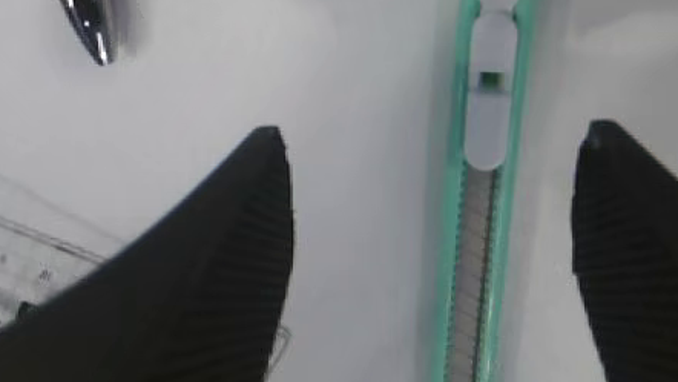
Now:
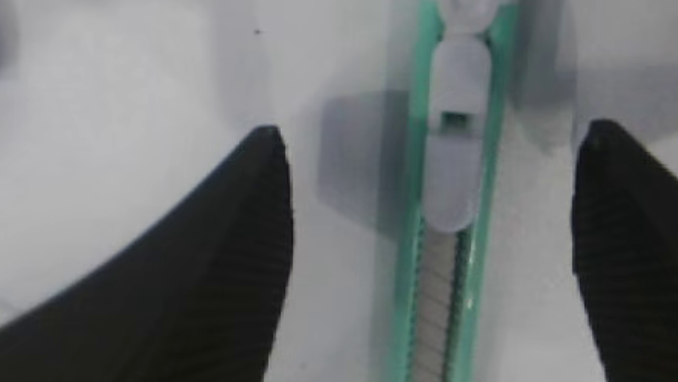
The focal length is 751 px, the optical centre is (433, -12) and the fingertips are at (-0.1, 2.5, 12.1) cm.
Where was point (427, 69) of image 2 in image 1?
[467, 40]
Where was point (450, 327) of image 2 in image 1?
[486, 256]
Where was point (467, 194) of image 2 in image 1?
[499, 140]
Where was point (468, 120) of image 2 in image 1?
[500, 79]
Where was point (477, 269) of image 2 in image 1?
[507, 207]
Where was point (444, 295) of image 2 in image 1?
[480, 228]
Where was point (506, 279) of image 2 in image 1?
[531, 222]
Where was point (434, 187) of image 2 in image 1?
[473, 135]
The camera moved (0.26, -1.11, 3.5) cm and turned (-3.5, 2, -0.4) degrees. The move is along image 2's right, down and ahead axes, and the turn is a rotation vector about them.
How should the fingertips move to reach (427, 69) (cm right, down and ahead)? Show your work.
Match in image 1: (467, 40)
Lens distortion: small
Corrected for the turn = (467, 40) rotated by (3.5, -2, 0.4) degrees = (441, -6)
Shift in y = -6 - 69 = -75 px
Pixels from centre = -6 - (-12) = 6 px
Depth = (focal length * move down - pixels from centre * move ahead) / shift = (751 * (-1.11) - 6 * 3.5) / (-75) = (-833.61 - 21) / (-75) = -854.61 / (-75) = 11.4 cm
Right of the camera = (x - centre x) * depth / focal length = (427 - 433) * 11.4 / 751 = -0.1 cm
Down from the camera = (y - centre y) * depth / focal length = (69 - (-12)) * 11.4 / 751 = 1.2 cm
Offset = (right, down, depth) - fingertips = (-0.1, 1.2, 11.4) - (-0.1, 2.5, 12.1) = (0.0, -1.3, -0.7) cm
Is that point where the fingertips would close? maybe
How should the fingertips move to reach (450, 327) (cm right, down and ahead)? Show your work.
Match in image 1: (486, 256)
Lens distortion: small
Corrected for the turn = (486, 256) rotated by (3.5, -2, 0.4) degrees = (457, 205)
Shift in y = 205 - 327 = -122 px
Pixels from centre = 205 - (-12) = 217 px
Depth = (focal length * move down - pixels from centre * move ahead) / shift = (751 * (-1.11) - 217 * 3.5) / (-122) = (-833.61 - 759.5) / (-122) = -1593.11 / (-122) = 13.1 cm
Right of the camera = (x - centre x) * depth / focal length = (450 - 433) * 13.1 / 751 = 0.3 cm
Down from the camera = (y - centre y) * depth / focal length = (327 - (-12)) * 13.1 / 751 = 5.9 cm
Offset = (right, down, depth) - fingertips = (0.3, 5.9, 13.1) - (-0.1, 2.5, 12.1) = (0.4, 3.4, 1.0) cm
Is that point where the fingertips would close? no
